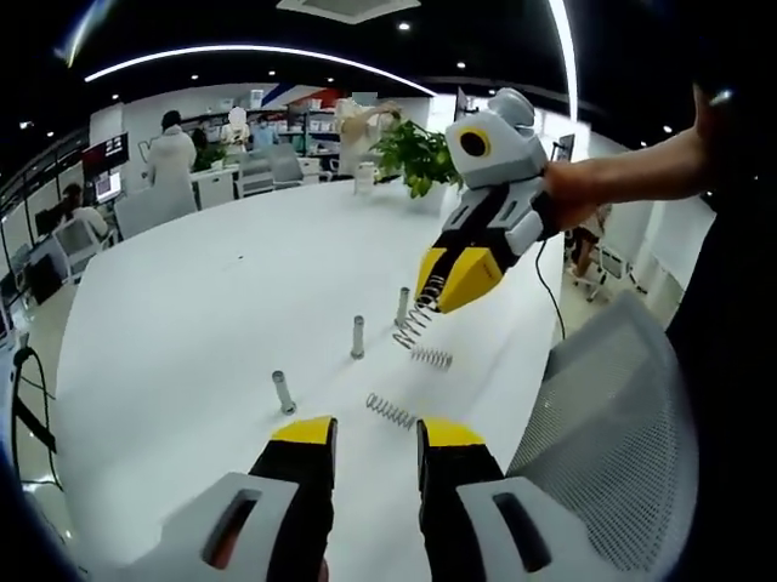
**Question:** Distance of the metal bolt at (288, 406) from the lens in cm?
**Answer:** 22.7

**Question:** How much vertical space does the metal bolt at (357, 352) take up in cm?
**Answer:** 5.6

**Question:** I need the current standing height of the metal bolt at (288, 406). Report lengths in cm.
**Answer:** 5.9

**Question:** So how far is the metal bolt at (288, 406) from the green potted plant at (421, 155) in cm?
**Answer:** 80.0

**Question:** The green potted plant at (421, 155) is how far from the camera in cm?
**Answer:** 73.0

